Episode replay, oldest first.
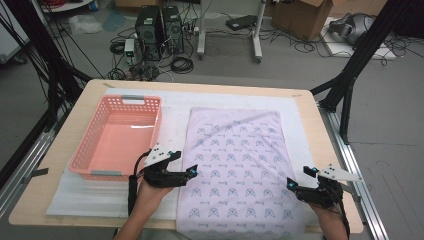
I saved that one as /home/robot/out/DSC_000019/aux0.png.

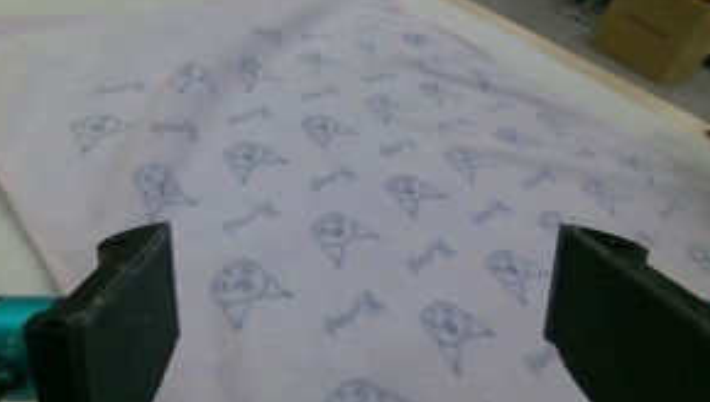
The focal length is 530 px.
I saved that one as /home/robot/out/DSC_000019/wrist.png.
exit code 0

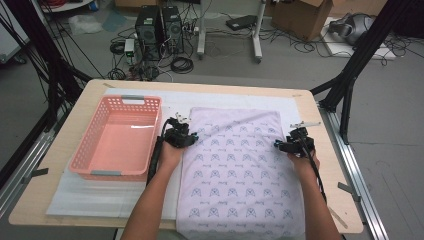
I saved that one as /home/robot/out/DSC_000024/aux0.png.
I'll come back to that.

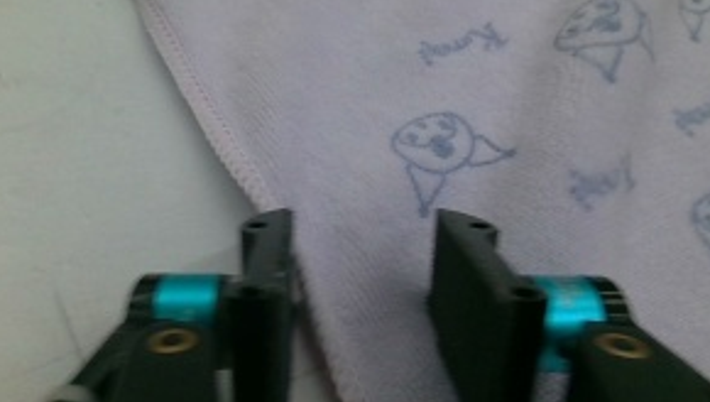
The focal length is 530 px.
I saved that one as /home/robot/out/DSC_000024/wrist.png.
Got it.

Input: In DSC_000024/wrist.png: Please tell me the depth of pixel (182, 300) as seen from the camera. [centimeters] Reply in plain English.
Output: Close to 7.5 centimeters.
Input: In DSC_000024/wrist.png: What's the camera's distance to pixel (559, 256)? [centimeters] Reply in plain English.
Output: About 10.1 centimeters.
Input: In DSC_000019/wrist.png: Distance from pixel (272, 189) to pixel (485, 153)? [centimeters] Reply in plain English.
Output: They're about 14.0 centimeters apart.
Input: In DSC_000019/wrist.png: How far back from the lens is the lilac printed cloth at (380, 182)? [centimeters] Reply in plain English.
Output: The camera is 26.5 centimeters from the lilac printed cloth at (380, 182).
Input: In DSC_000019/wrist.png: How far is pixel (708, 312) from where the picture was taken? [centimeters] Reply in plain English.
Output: That's 7.2 centimeters.
